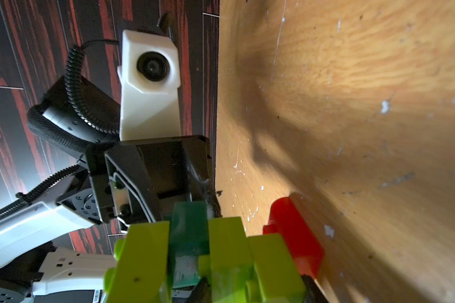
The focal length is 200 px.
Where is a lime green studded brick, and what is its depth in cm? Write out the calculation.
Location: (232, 286)
Edge pixels: (210, 264), (253, 263)
Size in the image = sqrt((253 - 210)**2 + (264 - 263)**2) = 43 px
Real size ~ 1.8 cm
Distance from the camera = focal length * real size / size in the image = 200 * 1.8 / 43 = 8.4 cm
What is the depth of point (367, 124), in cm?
7.4
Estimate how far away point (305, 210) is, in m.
0.117
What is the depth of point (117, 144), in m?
0.148
